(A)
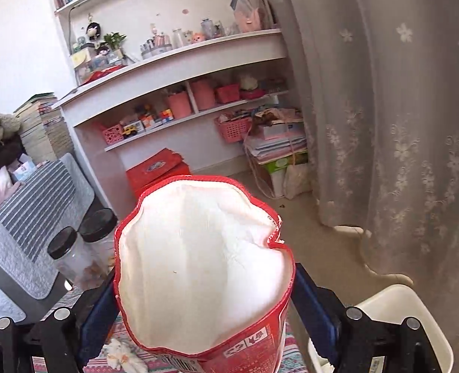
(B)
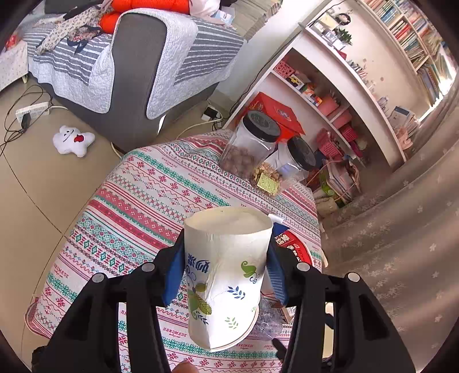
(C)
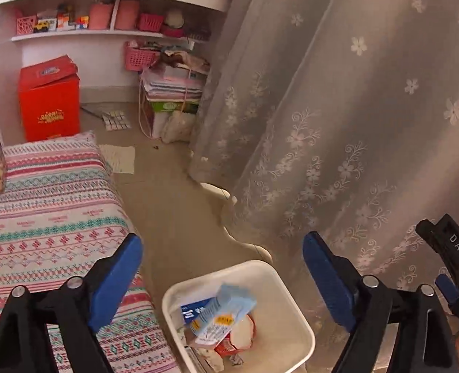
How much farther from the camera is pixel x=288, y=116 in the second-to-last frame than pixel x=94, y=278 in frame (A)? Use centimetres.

47.3 cm.

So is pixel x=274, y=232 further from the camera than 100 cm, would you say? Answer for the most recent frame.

No.

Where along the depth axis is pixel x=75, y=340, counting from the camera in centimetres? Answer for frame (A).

5.3 cm.

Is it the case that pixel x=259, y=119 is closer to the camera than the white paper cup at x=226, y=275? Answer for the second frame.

No.

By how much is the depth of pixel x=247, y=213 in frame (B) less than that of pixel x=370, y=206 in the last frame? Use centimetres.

22.2 cm.

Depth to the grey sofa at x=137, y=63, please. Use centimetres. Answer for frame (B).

31.0 cm.

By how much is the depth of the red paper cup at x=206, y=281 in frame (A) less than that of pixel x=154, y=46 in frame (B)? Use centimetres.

19.0 cm.

